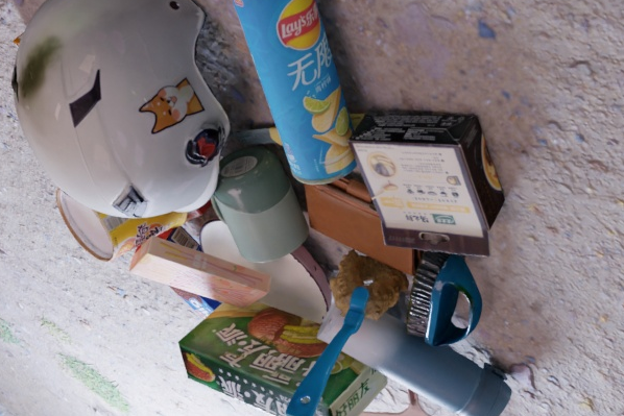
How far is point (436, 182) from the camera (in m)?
0.842
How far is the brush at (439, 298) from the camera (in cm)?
99.2
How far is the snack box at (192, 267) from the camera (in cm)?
116.5
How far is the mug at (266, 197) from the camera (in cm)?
105.3
